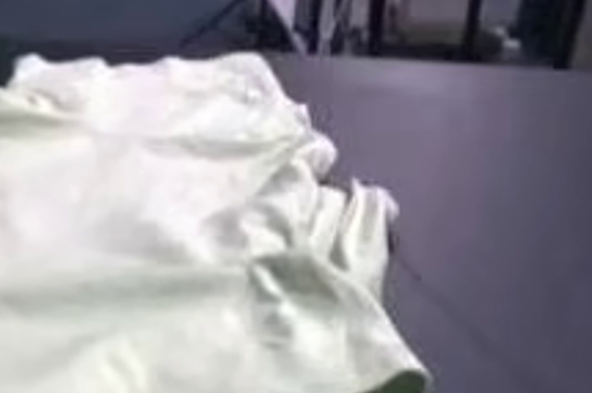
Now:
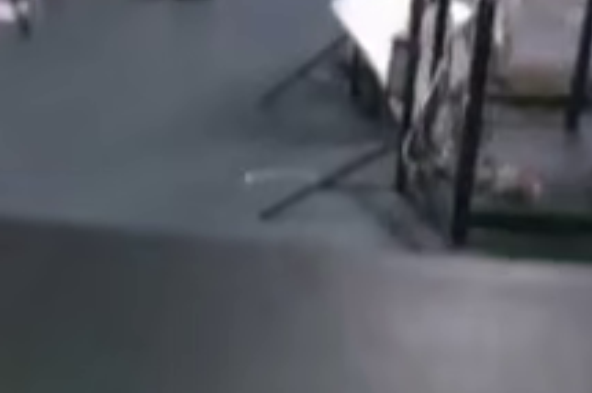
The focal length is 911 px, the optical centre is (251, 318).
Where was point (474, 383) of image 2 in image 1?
[364, 112]
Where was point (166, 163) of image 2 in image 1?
hidden
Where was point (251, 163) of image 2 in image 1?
hidden
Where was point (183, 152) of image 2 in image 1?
hidden
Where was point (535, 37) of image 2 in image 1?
out of view
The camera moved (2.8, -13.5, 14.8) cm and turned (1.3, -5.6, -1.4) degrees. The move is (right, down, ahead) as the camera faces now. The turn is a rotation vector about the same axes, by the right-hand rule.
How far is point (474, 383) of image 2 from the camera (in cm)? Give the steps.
Match in image 1: (364, 112)
Lens distortion: small
With the camera's turn undone = (364, 112) rotated by (-1.3, 5.6, 1.4) degrees = (460, 134)
Shift in y = 134 − 383 = -249 px
Pixels from centre = 134 − 318 = -184 px
Depth = (focal length × move down − pixels from centre × move ahead) / shift = (911 × (-13.5) − (-184) × 14.8) / (-249) = (-12298.5 − (-2723.2)) / (-249) = -9575.3 / (-249) = 38.5 cm
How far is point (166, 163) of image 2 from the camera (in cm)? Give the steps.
Match in image 1: hidden, so can't triangulate
Estimated depth ≈ 280.2 cm
